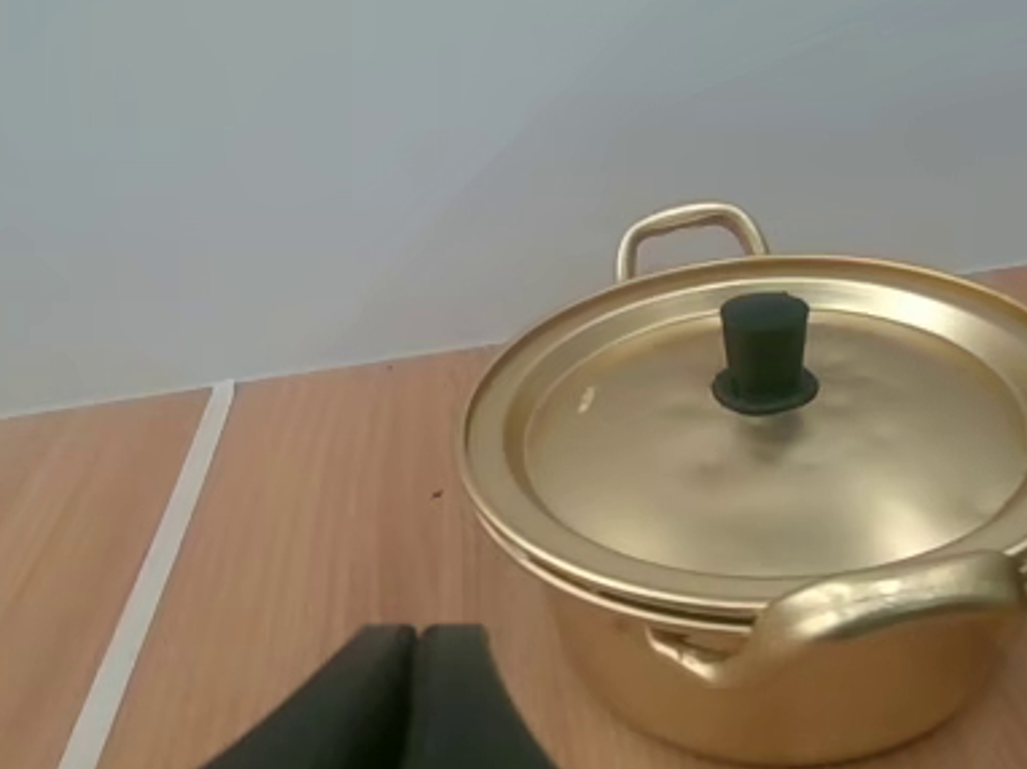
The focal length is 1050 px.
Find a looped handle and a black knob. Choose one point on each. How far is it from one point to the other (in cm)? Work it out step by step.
Looped handle: at (705, 213), depth ≈ 36.1 cm
Black knob: at (767, 377), depth ≈ 27.2 cm
Difference across the image ≈ 6.1 cm
Depth difference = 36.1 − 27.2 = 8.9 cm
Total distance = √(difference across the image² + depth difference²) = √(6.1² + 8.9²) = 10.8 cm
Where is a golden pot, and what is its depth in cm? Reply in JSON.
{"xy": [789, 552], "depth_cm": 23.7}
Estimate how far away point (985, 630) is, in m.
0.24
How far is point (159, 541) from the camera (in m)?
0.40
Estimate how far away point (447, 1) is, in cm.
41.6
